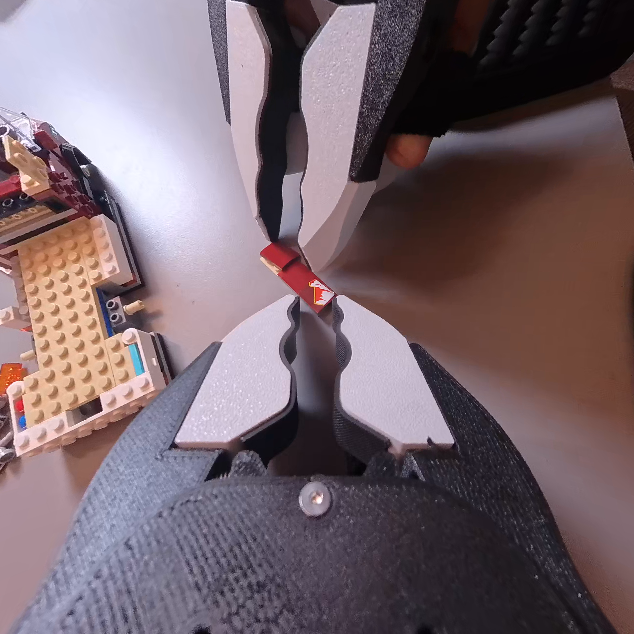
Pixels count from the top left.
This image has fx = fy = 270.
[INFO] the grey table located at [480, 308] distance from viewpoint: 5.7 in
[INFO] point [30, 362] depth from viewpoint: 5.8 in
[INFO] point [473, 149] distance to camera: 6.8 in
[INFO] closer to viewer point [244, 415] vs point [181, 99]: point [244, 415]
